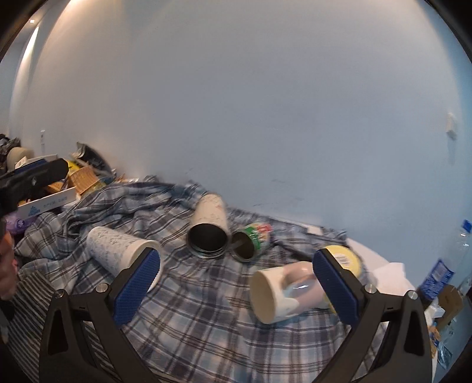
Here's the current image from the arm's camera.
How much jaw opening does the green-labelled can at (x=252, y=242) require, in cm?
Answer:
Roughly 7.8 cm
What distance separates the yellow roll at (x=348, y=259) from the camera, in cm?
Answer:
Roughly 24.9 cm
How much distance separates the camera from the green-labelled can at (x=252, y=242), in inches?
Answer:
Roughly 12.8 in
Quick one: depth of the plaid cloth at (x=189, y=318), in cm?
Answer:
Roughly 21.5 cm
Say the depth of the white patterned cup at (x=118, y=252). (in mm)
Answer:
Roughly 210 mm
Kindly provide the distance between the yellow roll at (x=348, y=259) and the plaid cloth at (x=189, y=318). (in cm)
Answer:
Roughly 27.0 cm
